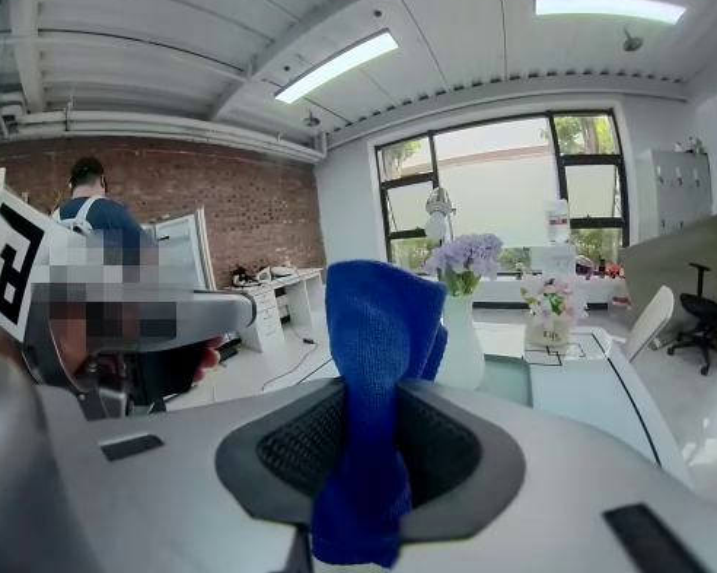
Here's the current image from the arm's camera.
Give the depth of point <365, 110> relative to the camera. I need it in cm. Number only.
147.4
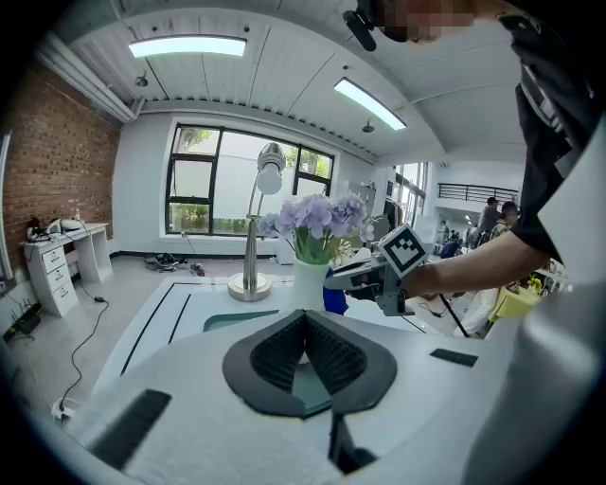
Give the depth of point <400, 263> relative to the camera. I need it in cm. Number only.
15.1
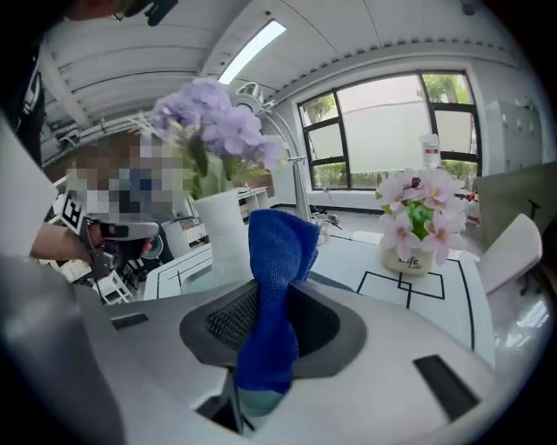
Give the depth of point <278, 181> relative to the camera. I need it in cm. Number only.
205.8
